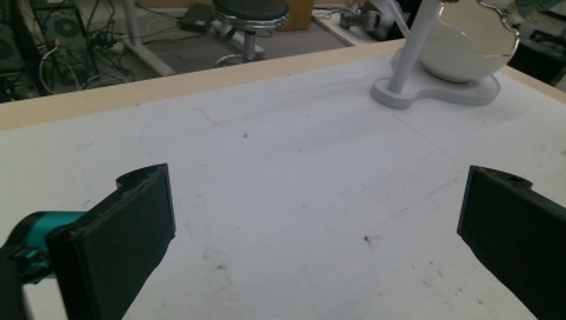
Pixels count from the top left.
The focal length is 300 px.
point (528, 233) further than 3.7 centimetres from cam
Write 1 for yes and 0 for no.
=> 1
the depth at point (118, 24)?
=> Approximately 171.7 centimetres.
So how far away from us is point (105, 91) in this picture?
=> Roughly 34.7 centimetres.
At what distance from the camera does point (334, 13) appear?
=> The camera is 254.2 centimetres from point (334, 13).
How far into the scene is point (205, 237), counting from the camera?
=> The camera is 21.7 centimetres from point (205, 237).
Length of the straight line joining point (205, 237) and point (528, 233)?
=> The distance is about 19.1 centimetres.
